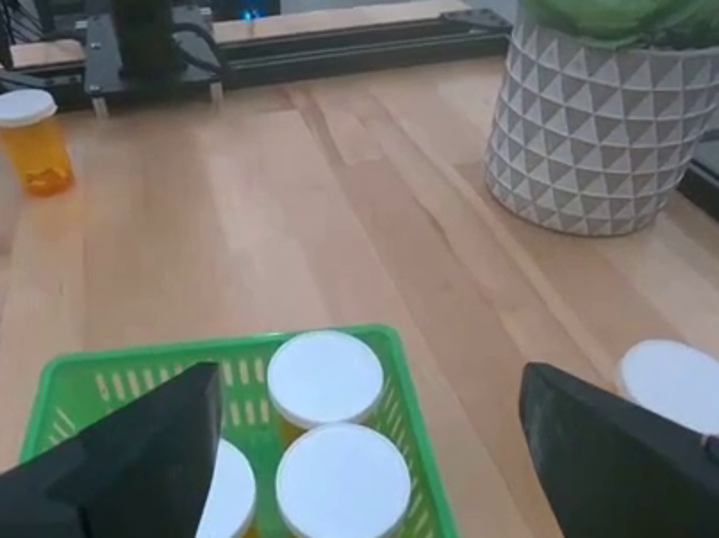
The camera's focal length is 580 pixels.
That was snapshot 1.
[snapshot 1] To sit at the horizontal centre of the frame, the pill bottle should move right.
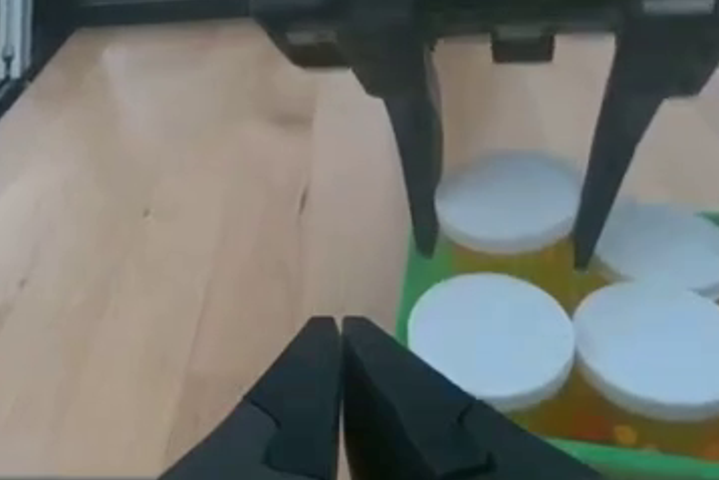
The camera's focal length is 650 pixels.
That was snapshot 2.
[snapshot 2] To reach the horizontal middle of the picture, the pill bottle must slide left.
